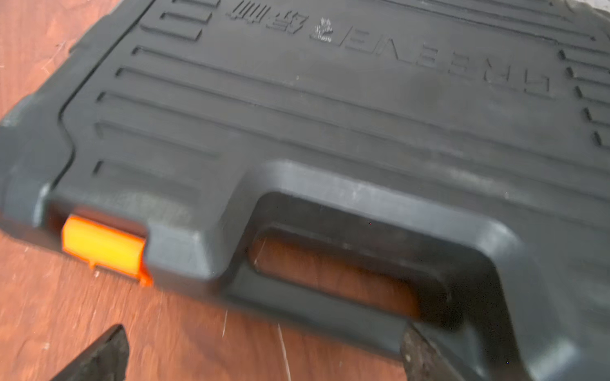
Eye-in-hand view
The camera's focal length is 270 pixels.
What depth would a depth sensor at the camera report for the black tool case at <355, 91>?
a) 226 mm
b) 154 mm

b)

The spot at pixel <29, 11> vs the spot at pixel <264, 136>, which is nearer the lens?
a) the spot at pixel <29, 11>
b) the spot at pixel <264, 136>

b)

Give me the range from the camera to the spot at pixel <203, 38>.
a) 218 mm
b) 465 mm
c) 149 mm
d) 318 mm

c)

Guess how far the spot at pixel <91, 331> is from the lens.
a) 137 mm
b) 288 mm

a)

Under 140 mm from the camera, the spot at pixel <441, 363>?
a) No
b) Yes

b)

Which has the larger distance to the camera, the spot at pixel <418, 170> or the spot at pixel <210, 208>?
a) the spot at pixel <210, 208>
b) the spot at pixel <418, 170>

b)

dist the spot at pixel <264, 136> to the black tool case at <355, 91>?
a) 60 mm
b) 103 mm
c) 35 mm

a)

distance the spot at pixel <91, 331> and the spot at pixel <418, 170>
a) 187 mm
b) 287 mm

a)

